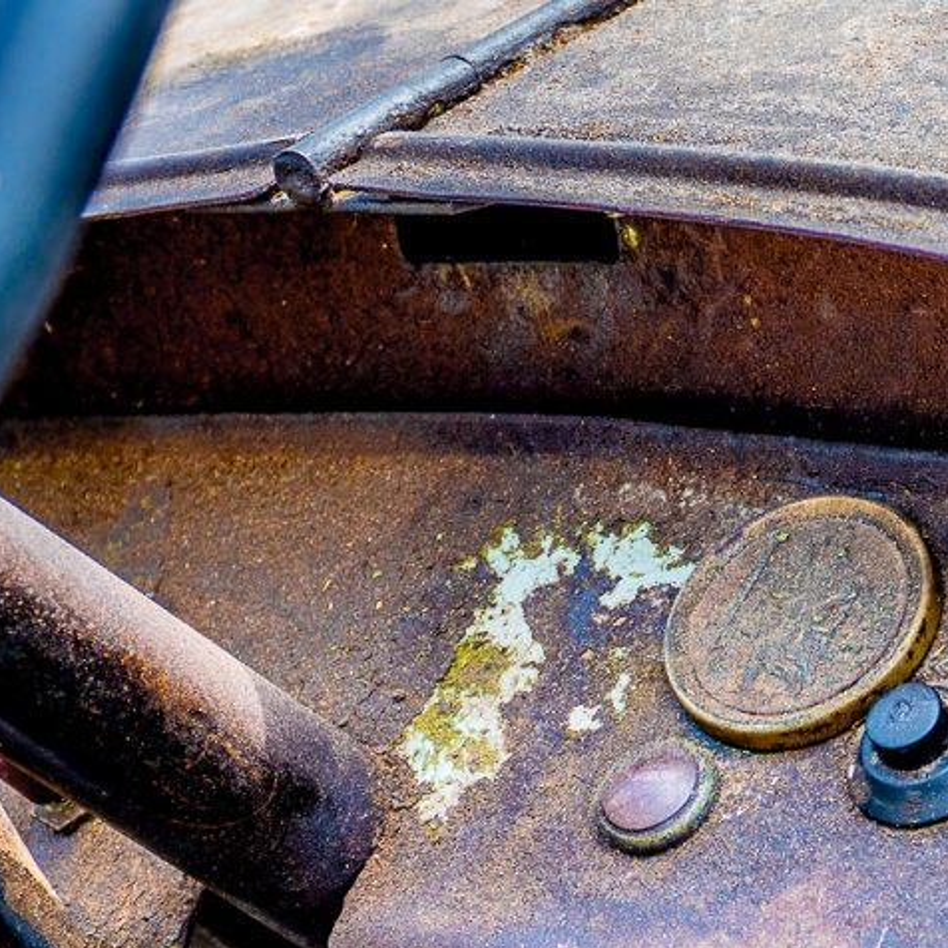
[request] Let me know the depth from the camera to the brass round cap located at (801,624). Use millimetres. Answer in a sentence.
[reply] Seen from the camera, the brass round cap located at (801,624) lies at a depth of 479 mm.
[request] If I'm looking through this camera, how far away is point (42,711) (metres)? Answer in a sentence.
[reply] Point (42,711) sits 0.432 m from the camera.
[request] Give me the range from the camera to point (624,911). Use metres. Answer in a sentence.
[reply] The range from the camera to point (624,911) is 0.465 m.
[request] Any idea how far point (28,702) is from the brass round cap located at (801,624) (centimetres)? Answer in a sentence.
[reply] The actual distance between point (28,702) and the brass round cap located at (801,624) is close to 11.7 cm.
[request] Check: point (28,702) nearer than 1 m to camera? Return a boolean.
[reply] True
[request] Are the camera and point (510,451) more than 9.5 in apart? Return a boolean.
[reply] True
